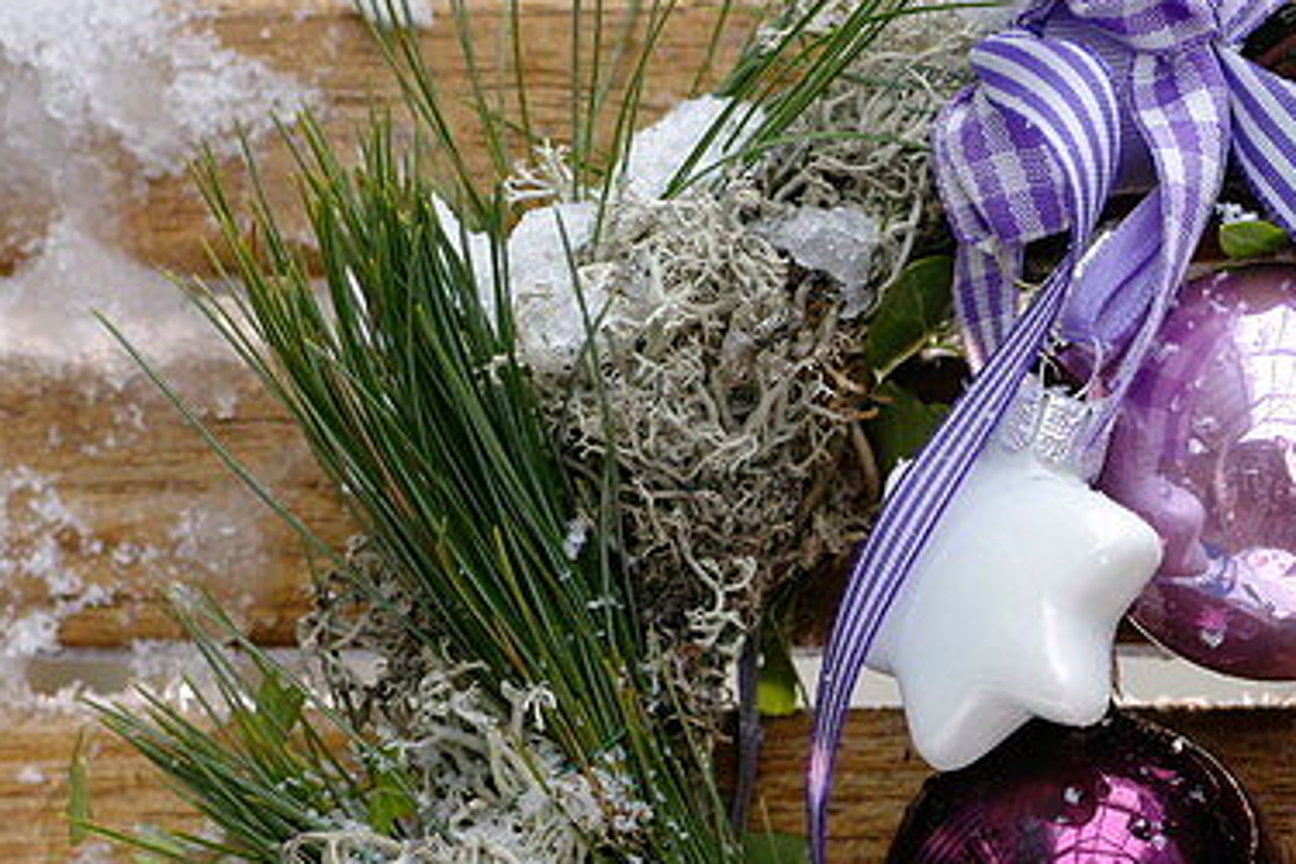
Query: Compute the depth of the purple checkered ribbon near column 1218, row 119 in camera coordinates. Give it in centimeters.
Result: That's 69 cm.
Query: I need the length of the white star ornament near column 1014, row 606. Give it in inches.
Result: That's around 2 in.
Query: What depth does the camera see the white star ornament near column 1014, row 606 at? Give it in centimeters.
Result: Approximately 66 cm.
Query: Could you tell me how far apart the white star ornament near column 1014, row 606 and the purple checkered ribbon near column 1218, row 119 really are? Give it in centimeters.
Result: Best guess: 8 cm.
